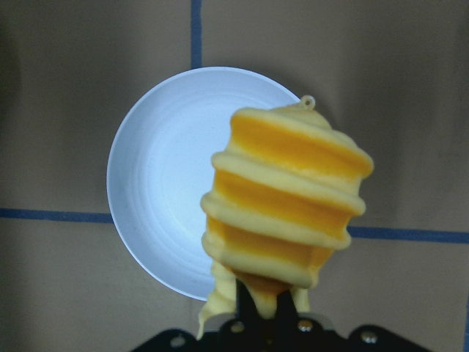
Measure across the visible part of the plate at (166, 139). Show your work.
True size ~ 18.3 cm
Opposite edges: (140, 264), (229, 68)
Apparent size = sqrt((229 - 140)**2 + (264 - 68)**2) = 215 px
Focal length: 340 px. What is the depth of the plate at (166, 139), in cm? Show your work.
Depth = focal length * true size / apparent size = 340 * 18.3 / 215 = 28.9 cm
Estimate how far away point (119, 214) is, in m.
0.301
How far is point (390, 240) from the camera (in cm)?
28.9
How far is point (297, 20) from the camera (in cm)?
27.9
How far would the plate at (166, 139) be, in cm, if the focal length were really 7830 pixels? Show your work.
Depth = focal length * true size / apparent size = 7830 * 18.3 / 215 = 666.5 cm
